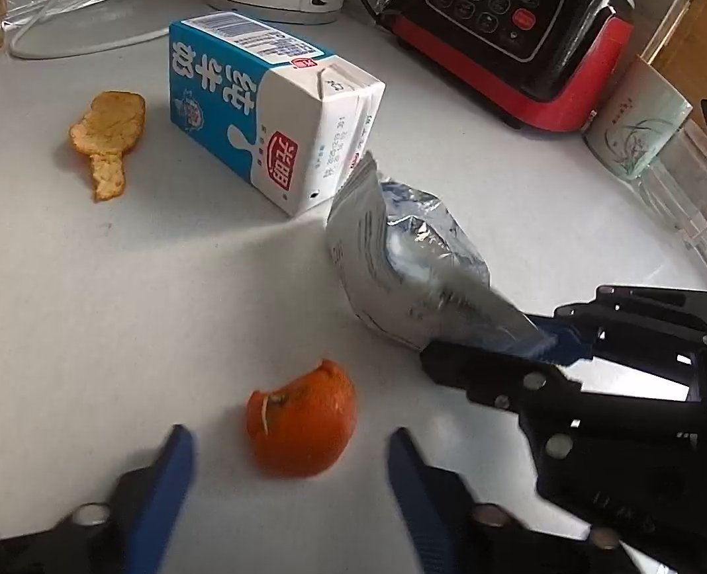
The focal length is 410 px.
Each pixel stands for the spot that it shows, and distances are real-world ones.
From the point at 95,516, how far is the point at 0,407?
81 mm

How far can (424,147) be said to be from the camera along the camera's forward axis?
0.858 ft

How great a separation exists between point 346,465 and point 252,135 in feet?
0.46

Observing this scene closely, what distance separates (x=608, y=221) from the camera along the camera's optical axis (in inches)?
12.32

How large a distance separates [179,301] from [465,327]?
10.5 centimetres

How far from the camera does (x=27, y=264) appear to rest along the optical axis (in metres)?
0.13

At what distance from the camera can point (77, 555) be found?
1.91 inches

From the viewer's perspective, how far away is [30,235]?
13.9 centimetres

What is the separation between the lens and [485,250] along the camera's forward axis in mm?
219

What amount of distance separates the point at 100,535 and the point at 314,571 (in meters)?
0.08

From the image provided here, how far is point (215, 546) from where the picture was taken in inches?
4.00

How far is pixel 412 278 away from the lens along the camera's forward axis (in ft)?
0.42

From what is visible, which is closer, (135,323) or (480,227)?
(135,323)

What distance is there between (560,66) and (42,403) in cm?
41.3

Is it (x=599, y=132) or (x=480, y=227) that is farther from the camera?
(x=599, y=132)

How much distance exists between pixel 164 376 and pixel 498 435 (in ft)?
0.44

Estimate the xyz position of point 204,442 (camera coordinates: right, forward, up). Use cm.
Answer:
(-4.8, 11.9, -5.0)

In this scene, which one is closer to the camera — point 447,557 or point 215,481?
point 447,557

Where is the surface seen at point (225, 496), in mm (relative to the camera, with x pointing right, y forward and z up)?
(-39, 112, -66)

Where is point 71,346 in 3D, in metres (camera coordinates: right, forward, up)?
(-0.101, 0.121, -0.019)

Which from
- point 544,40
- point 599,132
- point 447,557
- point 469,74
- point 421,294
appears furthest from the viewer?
point 599,132

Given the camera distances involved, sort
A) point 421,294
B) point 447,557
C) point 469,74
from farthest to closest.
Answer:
point 469,74 → point 421,294 → point 447,557

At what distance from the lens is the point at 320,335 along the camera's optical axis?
6.15 inches
